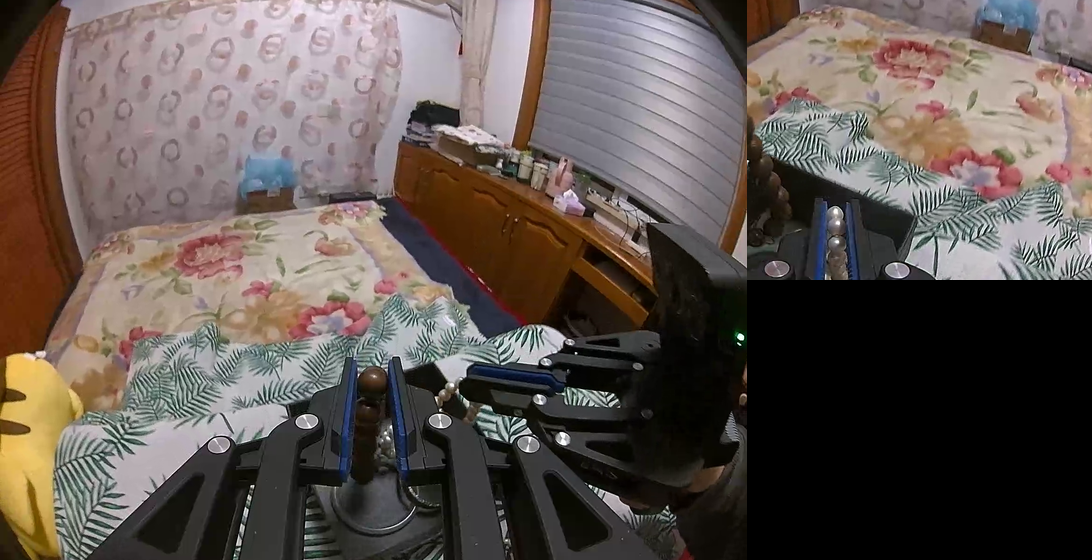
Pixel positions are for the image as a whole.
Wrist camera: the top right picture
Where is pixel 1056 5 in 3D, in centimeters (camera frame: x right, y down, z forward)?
(88.2, -77.7, 161.9)

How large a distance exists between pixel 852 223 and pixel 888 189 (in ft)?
1.64

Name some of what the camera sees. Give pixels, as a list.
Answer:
- white pearl strand (837, 256)

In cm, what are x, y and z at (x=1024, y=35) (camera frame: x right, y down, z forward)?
(61.8, -56.7, 159.9)

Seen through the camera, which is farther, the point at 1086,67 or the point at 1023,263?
the point at 1086,67

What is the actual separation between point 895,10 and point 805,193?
195.3 cm

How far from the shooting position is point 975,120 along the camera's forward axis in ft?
2.73

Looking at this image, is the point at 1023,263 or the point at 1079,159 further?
the point at 1079,159

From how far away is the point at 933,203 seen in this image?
1.897ft

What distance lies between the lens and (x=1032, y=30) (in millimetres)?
1644

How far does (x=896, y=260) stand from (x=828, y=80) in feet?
2.91

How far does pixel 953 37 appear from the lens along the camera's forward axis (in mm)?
1214

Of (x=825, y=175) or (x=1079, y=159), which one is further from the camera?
(x=1079, y=159)

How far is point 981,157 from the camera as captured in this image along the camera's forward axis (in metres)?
0.71

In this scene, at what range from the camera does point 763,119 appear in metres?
0.72

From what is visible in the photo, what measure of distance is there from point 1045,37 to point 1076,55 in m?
0.23

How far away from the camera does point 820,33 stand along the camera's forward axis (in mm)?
1097

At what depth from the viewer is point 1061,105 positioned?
95.7 cm
